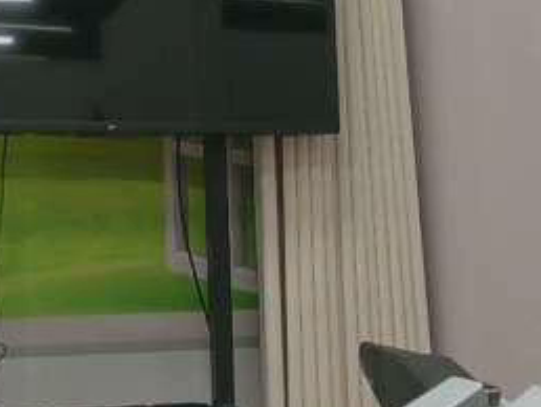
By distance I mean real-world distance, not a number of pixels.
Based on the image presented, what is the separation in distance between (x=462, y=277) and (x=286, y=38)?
0.614m

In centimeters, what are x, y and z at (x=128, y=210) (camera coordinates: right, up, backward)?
(-31.5, -1.7, -181.1)

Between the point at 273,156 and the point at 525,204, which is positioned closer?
the point at 525,204

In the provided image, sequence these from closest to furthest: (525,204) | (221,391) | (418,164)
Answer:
(525,204) < (221,391) < (418,164)

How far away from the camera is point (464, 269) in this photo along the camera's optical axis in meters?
1.789

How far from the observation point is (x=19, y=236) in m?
1.729

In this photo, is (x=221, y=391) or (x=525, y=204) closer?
(x=525, y=204)

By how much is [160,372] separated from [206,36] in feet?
2.411

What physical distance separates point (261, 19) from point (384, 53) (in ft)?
1.104

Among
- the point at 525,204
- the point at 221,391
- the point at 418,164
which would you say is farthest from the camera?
the point at 418,164

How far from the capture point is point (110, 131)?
1.562 m

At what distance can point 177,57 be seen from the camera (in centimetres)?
161.8

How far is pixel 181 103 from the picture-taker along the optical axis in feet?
5.314

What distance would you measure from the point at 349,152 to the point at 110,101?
1.821ft

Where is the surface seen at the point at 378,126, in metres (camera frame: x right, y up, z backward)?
(0.230, 0.169, -1.866)

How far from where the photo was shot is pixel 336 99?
1.744 metres

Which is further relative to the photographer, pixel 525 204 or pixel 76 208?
pixel 76 208

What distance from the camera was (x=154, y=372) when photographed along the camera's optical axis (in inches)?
71.12

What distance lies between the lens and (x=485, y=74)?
67.57 inches

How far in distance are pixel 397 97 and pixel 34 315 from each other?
0.929m

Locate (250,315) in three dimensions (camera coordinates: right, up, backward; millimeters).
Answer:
(-49, -252, -1884)

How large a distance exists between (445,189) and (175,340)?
2.193ft

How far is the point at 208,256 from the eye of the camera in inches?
69.63
